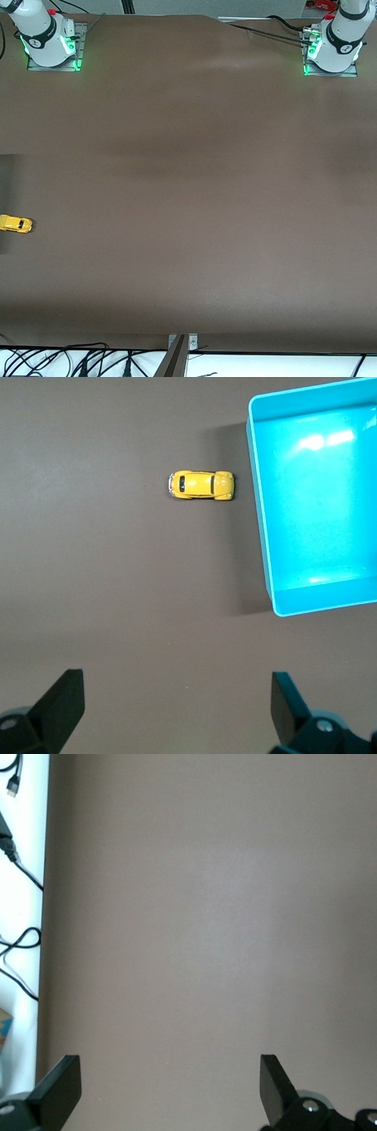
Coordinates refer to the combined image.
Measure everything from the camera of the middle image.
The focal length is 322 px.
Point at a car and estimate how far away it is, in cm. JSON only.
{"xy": [201, 484], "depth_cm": 52.6}
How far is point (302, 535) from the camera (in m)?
0.57
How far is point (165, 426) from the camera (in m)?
0.54
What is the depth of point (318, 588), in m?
0.57
